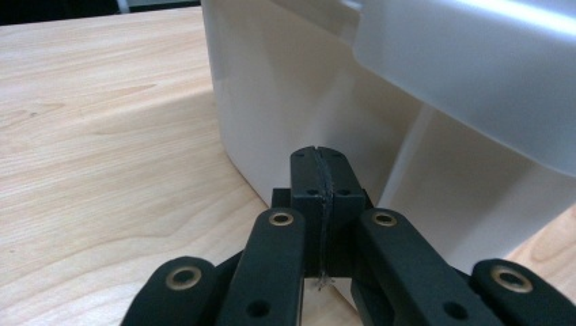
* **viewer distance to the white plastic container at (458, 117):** 71 mm.
